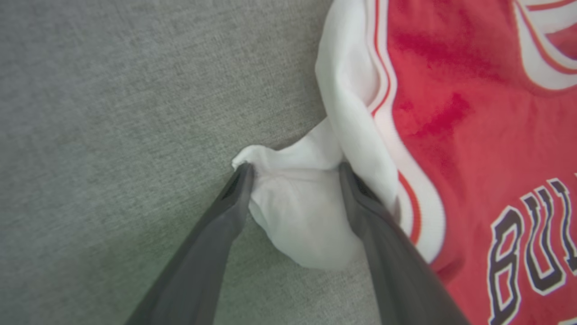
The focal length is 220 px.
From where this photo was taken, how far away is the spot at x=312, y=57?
About 3.8 inches.

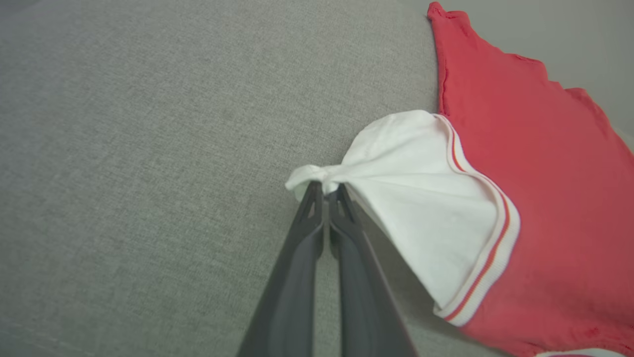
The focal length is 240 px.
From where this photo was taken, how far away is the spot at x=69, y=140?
About 5.3 inches.

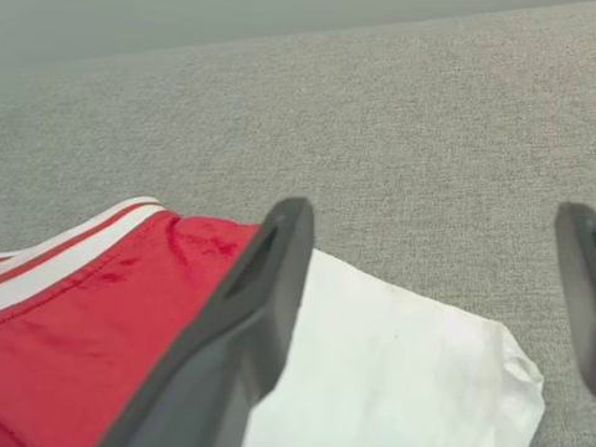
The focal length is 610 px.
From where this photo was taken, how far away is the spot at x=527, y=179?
About 10.4 inches.

